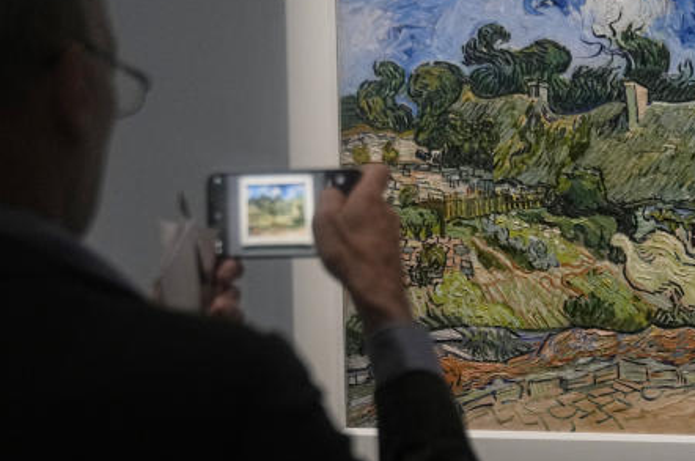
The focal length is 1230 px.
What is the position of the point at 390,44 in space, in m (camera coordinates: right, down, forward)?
(0.06, -0.25, 1.68)

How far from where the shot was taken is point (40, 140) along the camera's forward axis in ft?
2.66

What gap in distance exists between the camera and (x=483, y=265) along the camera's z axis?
164 cm

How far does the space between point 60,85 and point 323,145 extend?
91 cm

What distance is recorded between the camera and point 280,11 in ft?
5.84

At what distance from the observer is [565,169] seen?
1.59 m

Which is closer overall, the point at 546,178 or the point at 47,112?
the point at 47,112

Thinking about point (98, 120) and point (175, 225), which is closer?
point (98, 120)

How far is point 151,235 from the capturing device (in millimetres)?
1864

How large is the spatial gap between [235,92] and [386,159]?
0.88 ft

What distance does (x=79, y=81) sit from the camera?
816 millimetres

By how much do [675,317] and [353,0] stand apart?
0.61 meters

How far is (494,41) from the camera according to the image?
1622 mm

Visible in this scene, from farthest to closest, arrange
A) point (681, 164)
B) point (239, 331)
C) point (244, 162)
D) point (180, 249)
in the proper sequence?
point (244, 162)
point (681, 164)
point (180, 249)
point (239, 331)

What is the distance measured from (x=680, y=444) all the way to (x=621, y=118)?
42 centimetres

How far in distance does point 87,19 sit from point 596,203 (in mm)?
901

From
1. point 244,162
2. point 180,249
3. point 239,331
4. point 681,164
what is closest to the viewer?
point 239,331

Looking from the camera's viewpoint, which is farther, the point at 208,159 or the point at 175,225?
the point at 208,159

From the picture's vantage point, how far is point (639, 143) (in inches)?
61.1

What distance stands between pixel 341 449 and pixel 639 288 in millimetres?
903

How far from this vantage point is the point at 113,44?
0.88 meters

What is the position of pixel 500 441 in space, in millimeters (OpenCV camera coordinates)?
(204, 280, 1623)

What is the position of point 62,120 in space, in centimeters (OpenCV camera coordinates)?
(-18, -7, 82)
